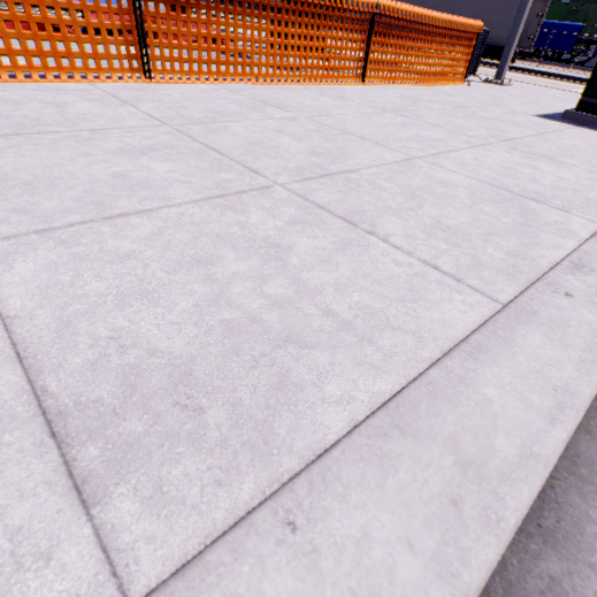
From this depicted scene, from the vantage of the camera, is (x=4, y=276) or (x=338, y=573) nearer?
(x=338, y=573)

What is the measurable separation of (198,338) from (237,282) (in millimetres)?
282

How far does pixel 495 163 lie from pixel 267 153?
1.72 m

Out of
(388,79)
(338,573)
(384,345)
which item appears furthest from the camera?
(388,79)

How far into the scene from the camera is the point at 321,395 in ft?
2.82

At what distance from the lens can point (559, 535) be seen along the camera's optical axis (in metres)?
0.81

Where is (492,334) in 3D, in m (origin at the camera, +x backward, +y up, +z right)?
(-1.06, -0.11, 0.58)

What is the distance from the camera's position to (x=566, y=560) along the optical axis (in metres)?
0.77

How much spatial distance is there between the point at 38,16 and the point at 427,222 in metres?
3.65

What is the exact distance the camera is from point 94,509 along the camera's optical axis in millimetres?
630

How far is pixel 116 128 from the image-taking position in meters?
2.49

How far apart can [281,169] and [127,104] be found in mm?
1750

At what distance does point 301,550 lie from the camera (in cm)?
57

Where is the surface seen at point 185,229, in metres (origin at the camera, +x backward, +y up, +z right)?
(-1.47, 0.26, -0.43)

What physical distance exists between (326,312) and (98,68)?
3.85m

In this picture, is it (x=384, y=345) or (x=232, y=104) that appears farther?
(x=232, y=104)

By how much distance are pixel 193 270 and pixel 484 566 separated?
1.07m

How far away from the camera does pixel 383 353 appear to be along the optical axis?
0.99 meters

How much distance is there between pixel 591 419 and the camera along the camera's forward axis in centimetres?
110

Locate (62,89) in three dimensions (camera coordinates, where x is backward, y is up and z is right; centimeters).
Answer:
(-327, 174, -195)

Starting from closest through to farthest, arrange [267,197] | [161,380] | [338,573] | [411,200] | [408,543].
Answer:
[338,573], [408,543], [161,380], [267,197], [411,200]

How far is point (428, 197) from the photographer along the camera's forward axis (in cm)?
202

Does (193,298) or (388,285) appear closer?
(193,298)
